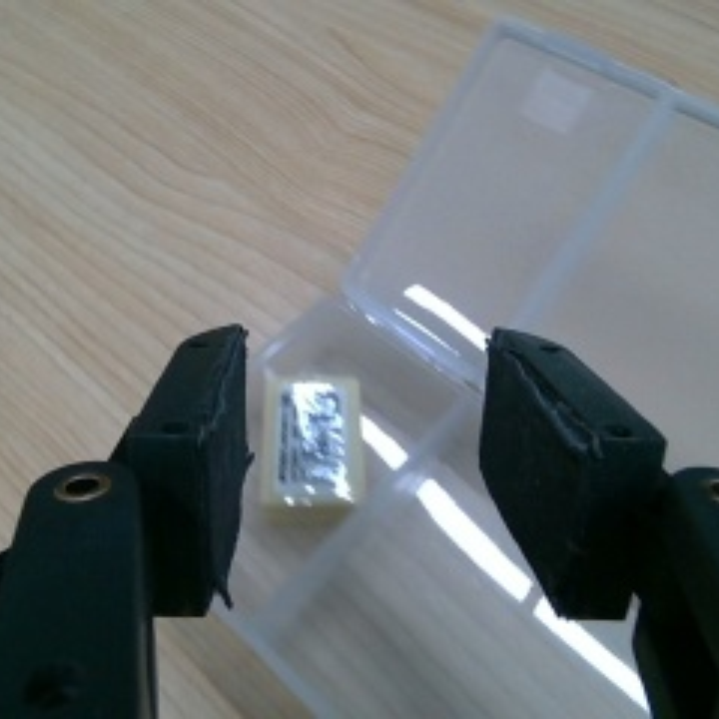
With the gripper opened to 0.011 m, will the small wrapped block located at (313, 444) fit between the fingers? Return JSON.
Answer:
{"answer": false}
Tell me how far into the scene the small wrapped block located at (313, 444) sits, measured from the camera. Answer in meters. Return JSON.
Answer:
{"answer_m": 0.154}
